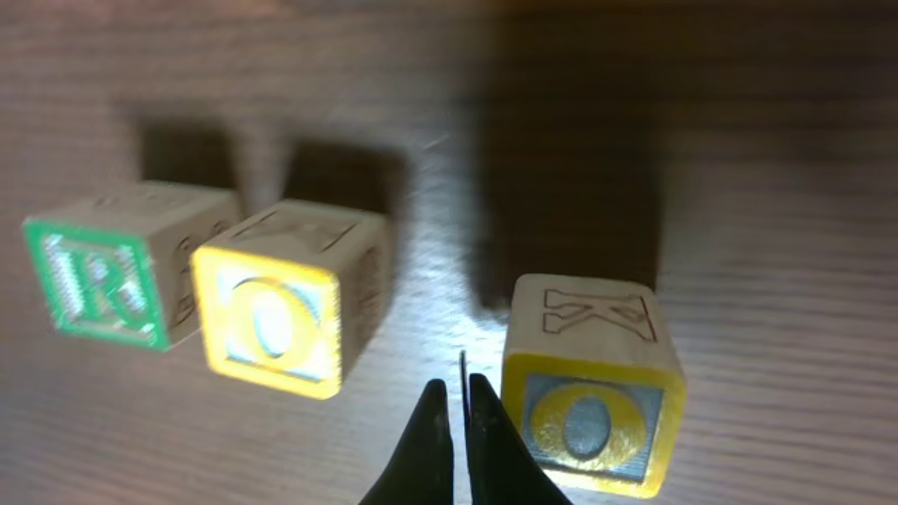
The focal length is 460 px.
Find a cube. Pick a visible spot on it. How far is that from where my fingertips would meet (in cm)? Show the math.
Where the fingertips would meet: at (443, 417), depth ≈ 9.5 cm
Cube: at (291, 272), depth ≈ 8.2 cm
Ahead = object depth − fingertip depth = 8.2 − 9.5 = -1.3 cm
Right of the fingertips ≈ -2.7 cm
Down from the fingertips ≈ -3.1 cm
Straight-line distance = √(ahead² + right² + down²) = √((-1.3)² + (-2.7)² + (-3.1)²) = 4.3 cm
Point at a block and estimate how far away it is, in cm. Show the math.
Position in the image: (594, 380)
Edge pixels: (503, 369), (683, 397)
Size in pixels = √((683 − 503)² + (397 − 369)²) = 182 px
Real size ≈ 3.0 cm
Distance = focal length × real size ÷ size in pixels = 460 × 3.0 ÷ 182 = 7.6 cm
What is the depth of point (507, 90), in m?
0.090
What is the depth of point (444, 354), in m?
0.118
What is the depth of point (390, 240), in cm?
10.9
